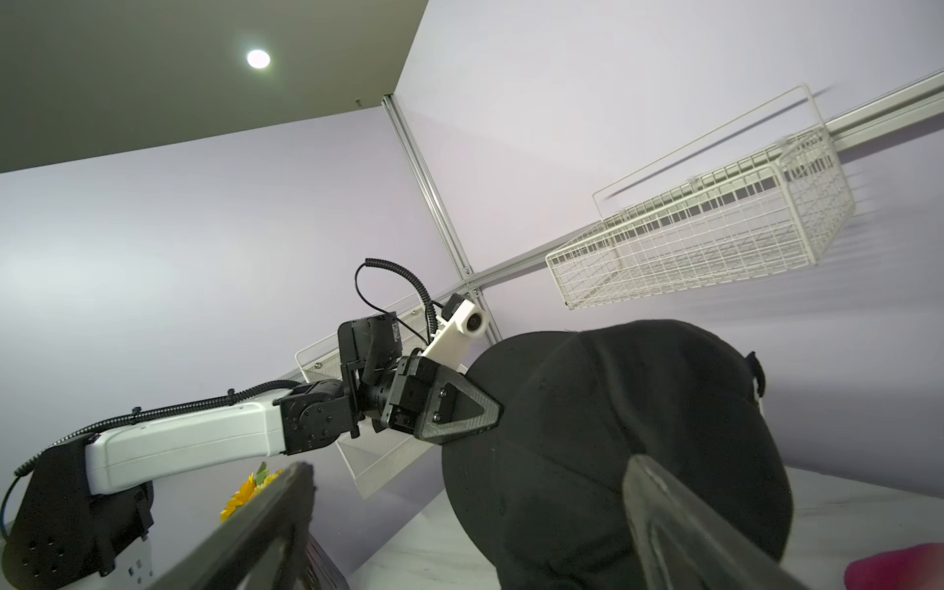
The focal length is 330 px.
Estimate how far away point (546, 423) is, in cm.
17.5
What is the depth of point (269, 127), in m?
0.798
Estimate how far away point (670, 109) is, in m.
0.429
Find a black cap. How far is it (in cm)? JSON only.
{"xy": [611, 394], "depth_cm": 16.8}
